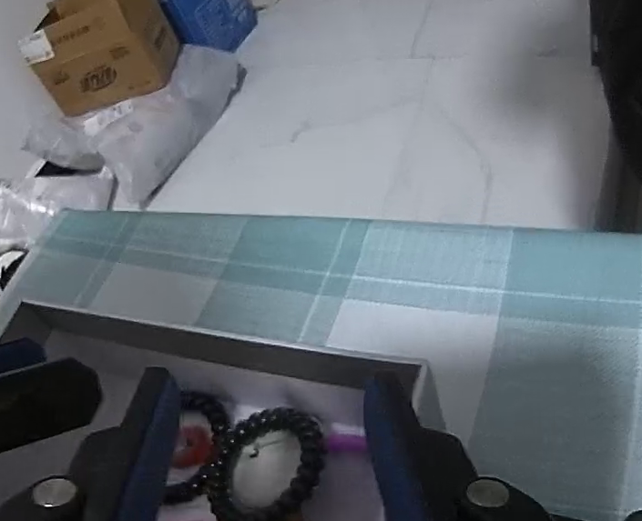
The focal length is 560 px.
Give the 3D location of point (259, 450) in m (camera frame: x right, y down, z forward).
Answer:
(-0.023, 0.074, 0.208)

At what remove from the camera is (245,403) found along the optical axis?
222 mm

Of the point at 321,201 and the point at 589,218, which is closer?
the point at 589,218

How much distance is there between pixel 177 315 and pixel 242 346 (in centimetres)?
10.8

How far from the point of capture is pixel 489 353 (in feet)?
0.707

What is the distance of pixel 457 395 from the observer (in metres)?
0.209

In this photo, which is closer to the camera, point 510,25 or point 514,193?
point 514,193

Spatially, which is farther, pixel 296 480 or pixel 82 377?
pixel 296 480

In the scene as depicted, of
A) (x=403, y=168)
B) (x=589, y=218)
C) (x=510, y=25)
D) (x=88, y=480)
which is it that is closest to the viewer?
(x=88, y=480)

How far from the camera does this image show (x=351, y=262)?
0.267 meters

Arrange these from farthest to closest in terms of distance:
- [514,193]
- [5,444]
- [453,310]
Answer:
[514,193] > [453,310] > [5,444]

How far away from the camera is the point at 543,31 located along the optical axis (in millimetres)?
1026

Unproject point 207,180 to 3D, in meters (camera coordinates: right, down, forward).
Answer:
(-0.214, -0.151, 1.039)

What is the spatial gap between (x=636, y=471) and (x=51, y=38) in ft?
3.743

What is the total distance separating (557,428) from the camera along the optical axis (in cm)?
18.7

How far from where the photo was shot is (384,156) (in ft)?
3.072

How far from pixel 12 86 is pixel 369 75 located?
30.29 inches

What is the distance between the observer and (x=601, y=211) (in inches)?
28.50

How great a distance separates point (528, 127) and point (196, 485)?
2.749 feet

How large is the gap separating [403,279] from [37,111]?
45.09 inches

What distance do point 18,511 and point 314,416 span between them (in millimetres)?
145

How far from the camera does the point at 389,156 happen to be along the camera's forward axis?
3.061 ft

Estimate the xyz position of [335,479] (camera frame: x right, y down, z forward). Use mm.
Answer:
(6, 81, 197)
